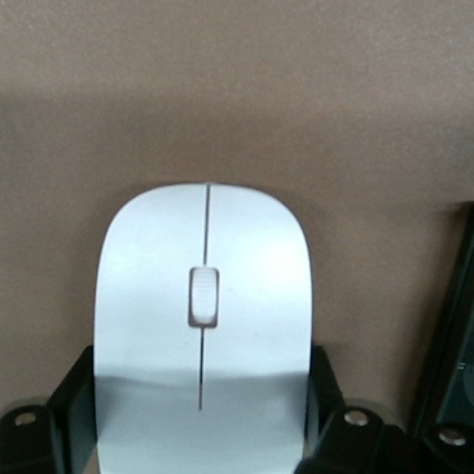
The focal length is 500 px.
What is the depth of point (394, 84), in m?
0.135
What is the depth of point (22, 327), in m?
0.150
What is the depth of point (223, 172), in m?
0.140
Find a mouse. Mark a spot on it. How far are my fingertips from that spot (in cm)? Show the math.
Where the fingertips would meet: pixel (204, 390), depth ~ 16.4 cm
Mouse: pixel (203, 298), depth ~ 12.7 cm
Ahead = object depth - fingertip depth = 12.7 - 16.4 = -3.7 cm
Right of the fingertips ~ 0.2 cm
Down from the fingertips ~ -3.8 cm
Total distance = sqrt(ahead**2 + right**2 + down**2) = sqrt((-3.7)**2 + 0.2**2 + (-3.8)**2) = 5.3 cm
